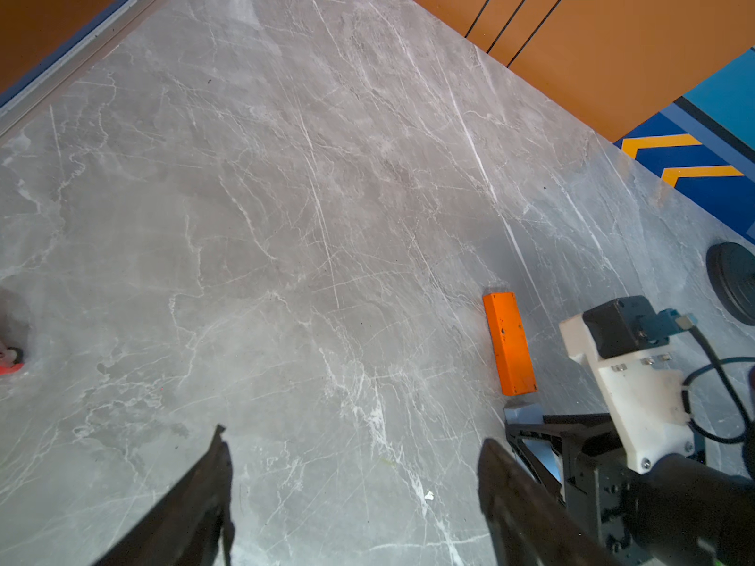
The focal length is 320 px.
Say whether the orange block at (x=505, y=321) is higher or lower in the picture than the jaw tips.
The orange block at (x=505, y=321) is higher in the picture.
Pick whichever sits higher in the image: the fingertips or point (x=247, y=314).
In the image, point (x=247, y=314) appears higher than the fingertips.
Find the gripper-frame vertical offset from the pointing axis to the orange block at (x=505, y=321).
The gripper should go 84 mm down.
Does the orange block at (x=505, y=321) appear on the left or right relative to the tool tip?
Confirmed: right.
